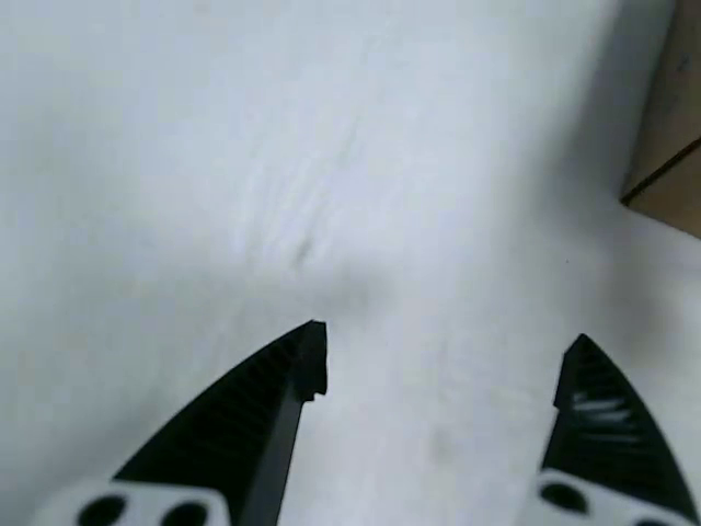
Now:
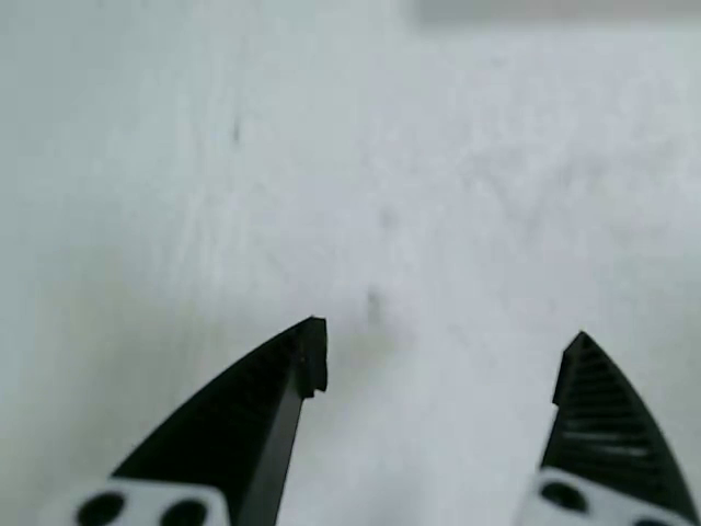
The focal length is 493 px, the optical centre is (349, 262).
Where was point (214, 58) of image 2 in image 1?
[307, 155]
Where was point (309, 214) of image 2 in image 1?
[350, 405]
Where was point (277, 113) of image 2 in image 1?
[355, 256]
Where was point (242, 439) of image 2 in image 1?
on the gripper
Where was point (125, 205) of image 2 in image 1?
[139, 295]
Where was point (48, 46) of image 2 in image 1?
[124, 47]
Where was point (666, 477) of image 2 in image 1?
on the gripper
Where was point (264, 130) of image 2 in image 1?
[333, 271]
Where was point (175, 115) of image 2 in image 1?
[240, 205]
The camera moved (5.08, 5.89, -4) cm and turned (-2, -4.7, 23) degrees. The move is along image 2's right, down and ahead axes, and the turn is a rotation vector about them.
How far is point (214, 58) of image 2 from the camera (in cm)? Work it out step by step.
Same point in image 1: (307, 155)
Lens distortion: small
Corrected for the turn = (307, 155) rotated by (2, 4.7, -23) degrees = (304, 155)
Disparity in y = 155 - 58 = 97 px
Pixels from centre = 155 - 262 = -107 px
Depth = (focal length × move down - pixels from centre × move ahead) / disparity = (493 × 5.89 - (-107) × (-4)) / 97 = (2903.77 - 428) / 97 = 2475.77 / 97 = 25.5 cm
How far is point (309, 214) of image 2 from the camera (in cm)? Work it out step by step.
Same point in image 1: (350, 405)
Lens distortion: small
Corrected for the turn = (350, 405) rotated by (2, 4.7, -23) degrees = (442, 368)
Disparity in y = 368 - 214 = 154 px
Pixels from centre = 368 - 262 = 106 px
Depth = (focal length × move down - pixels from centre × move ahead) / disparity = (493 × 5.89 - 106 × (-4)) / 154 = (2903.77 - (-424)) / 154 = 3327.77 / 154 = 21.6 cm
